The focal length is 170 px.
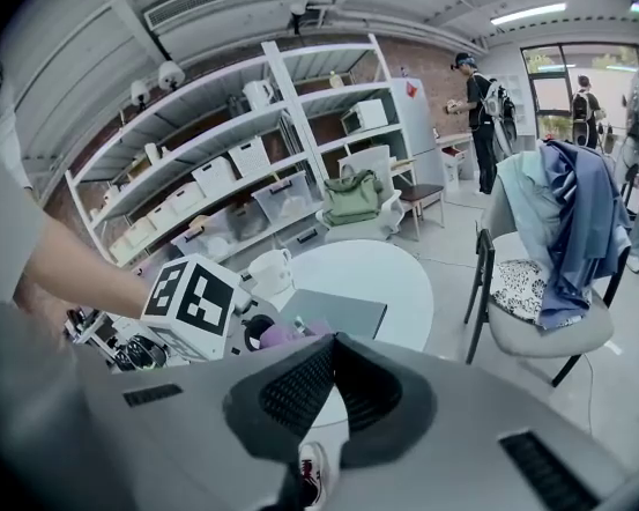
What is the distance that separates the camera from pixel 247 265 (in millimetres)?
1280

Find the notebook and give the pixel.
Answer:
(336, 312)

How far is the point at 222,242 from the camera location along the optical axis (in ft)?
3.932

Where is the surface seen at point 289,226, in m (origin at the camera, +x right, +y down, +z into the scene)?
(-0.254, -0.246, 1.454)

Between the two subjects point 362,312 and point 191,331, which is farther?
point 362,312

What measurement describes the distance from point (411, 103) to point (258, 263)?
210.5cm

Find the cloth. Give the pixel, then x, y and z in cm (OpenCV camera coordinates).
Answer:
(274, 333), at (-5.8, 9.9, 21.2)

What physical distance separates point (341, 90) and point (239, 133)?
92.6cm

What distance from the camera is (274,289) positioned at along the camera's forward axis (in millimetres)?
461

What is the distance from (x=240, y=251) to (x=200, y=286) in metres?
1.528

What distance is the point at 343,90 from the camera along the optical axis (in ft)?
3.589

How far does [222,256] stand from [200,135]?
0.891 meters

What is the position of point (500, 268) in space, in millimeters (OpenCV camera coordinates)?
(577, 50, 390)

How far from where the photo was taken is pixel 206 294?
144 mm

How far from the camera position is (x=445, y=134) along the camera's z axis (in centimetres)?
219.8

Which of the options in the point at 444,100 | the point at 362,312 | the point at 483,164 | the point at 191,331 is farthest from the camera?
the point at 444,100

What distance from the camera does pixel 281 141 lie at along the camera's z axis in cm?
165.8

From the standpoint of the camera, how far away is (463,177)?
217.2cm

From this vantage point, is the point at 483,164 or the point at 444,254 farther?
the point at 483,164
